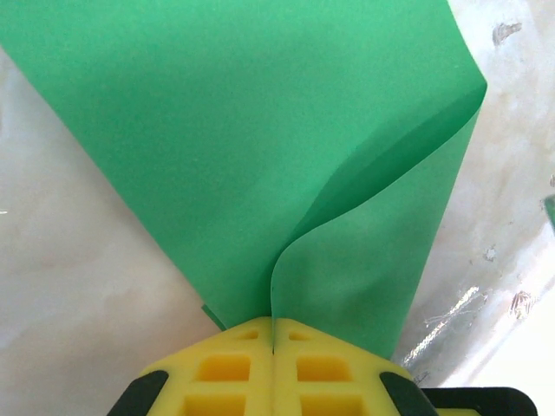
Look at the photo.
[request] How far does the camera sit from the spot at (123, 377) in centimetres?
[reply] 7.8
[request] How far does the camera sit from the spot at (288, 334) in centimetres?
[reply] 8.1
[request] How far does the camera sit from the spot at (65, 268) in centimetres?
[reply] 6.7
